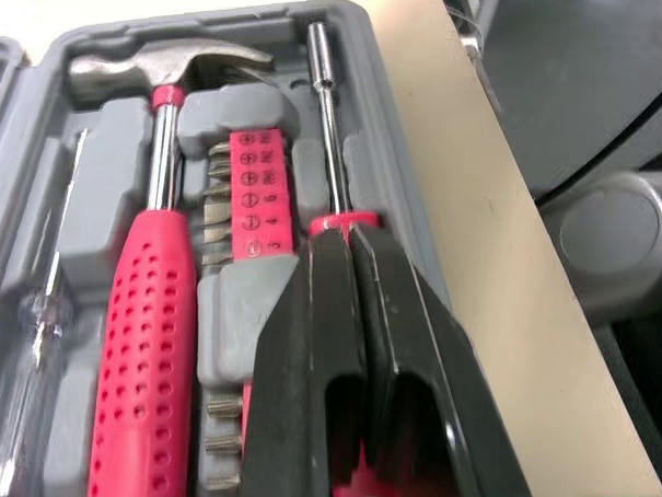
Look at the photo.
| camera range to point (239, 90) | 141 mm |
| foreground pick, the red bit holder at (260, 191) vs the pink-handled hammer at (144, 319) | The pink-handled hammer |
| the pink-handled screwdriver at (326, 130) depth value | 133 mm |
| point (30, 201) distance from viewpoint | 123 mm |
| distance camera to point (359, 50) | 148 mm |
